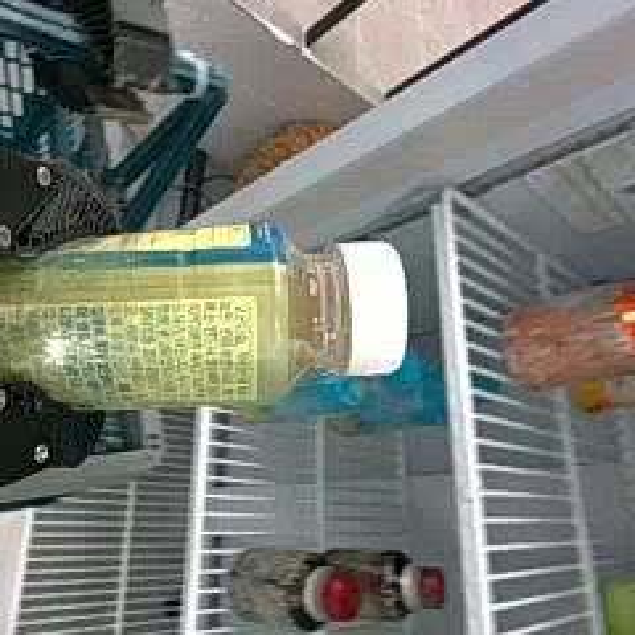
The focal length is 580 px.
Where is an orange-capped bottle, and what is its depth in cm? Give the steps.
Pixel: (599, 334)
Edge pixels: (603, 290), (617, 373)
Apparent size = √((617 − 603)² + (373 − 290)²) = 84 px
Actual size ≈ 5.8 cm
Distance = focal length × actual size ÷ apparent size = 580 × 5.8 ÷ 84 = 40.0 cm
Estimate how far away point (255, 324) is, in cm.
15.0
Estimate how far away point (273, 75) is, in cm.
135.8
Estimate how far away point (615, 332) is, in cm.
38.2
